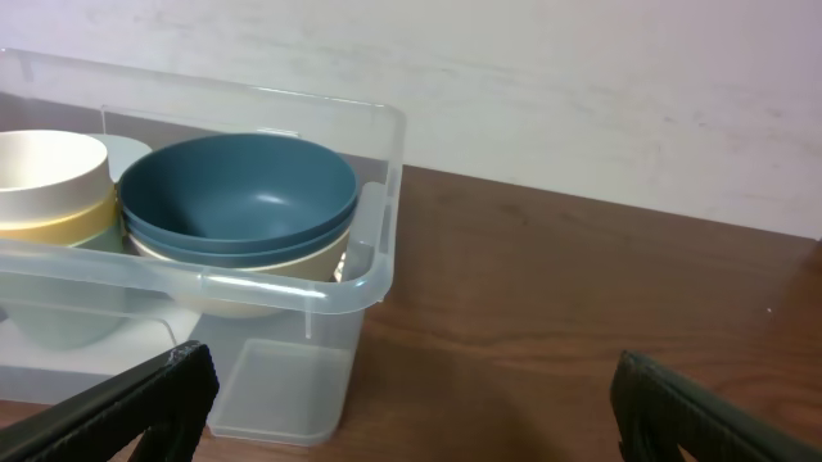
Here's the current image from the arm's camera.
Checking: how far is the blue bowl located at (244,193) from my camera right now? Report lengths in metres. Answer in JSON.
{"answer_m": 0.371}

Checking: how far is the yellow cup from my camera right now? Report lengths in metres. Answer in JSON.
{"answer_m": 0.218}

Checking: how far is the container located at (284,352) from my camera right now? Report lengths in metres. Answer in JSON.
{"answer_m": 0.291}

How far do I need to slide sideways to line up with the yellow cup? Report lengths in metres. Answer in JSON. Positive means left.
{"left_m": 0.184}

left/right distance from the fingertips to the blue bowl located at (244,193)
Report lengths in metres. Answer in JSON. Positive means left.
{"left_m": 0.147}

